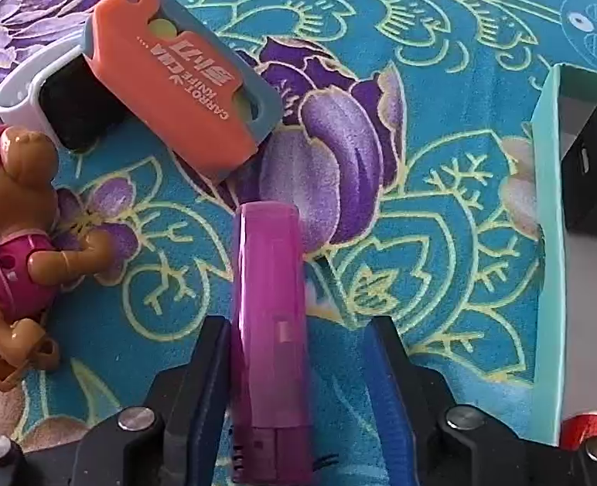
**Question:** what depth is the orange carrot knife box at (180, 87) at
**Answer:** Estimated at 0.133 m.

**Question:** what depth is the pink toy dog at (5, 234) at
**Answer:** Estimated at 0.115 m.

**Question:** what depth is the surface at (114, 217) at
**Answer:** Estimated at 0.146 m.

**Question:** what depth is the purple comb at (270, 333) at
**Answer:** Estimated at 0.119 m.

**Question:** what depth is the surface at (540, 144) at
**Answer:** Estimated at 0.144 m.

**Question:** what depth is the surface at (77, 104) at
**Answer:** Estimated at 0.149 m.

